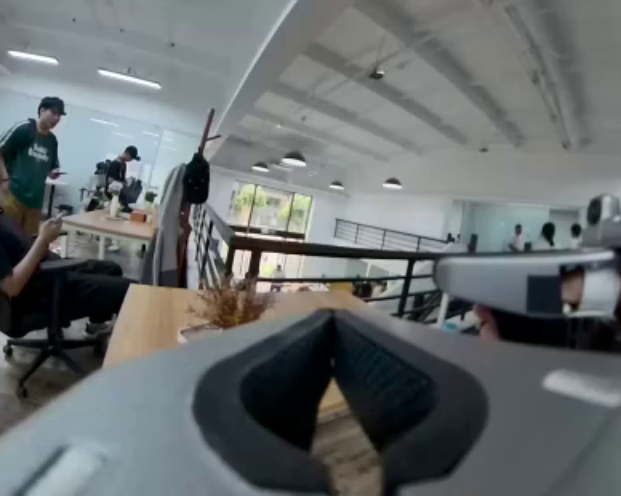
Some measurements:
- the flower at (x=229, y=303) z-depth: 0.6 m
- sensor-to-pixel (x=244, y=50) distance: 3.0 m
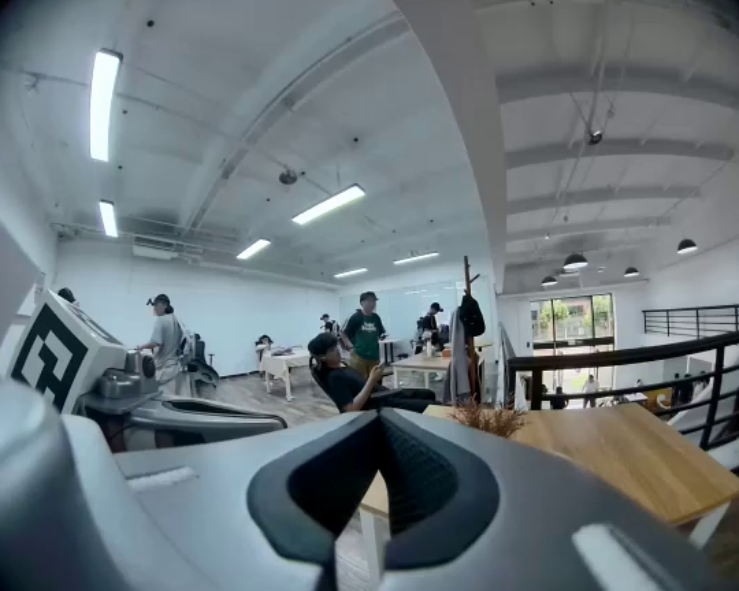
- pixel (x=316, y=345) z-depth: 1.6 m
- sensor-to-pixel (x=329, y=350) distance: 1.6 m
